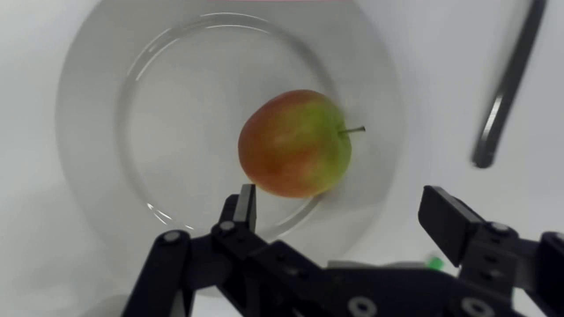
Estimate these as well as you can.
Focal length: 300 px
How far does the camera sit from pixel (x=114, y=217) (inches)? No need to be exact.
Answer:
About 10 in from the camera.
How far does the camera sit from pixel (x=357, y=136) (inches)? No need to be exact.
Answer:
About 9 in from the camera.
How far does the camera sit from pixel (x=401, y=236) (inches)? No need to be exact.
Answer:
About 10 in from the camera.
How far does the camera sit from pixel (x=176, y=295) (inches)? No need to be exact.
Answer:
About 3 in from the camera.
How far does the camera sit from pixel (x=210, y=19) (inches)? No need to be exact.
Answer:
About 9 in from the camera.
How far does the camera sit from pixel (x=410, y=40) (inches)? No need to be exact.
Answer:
About 9 in from the camera.
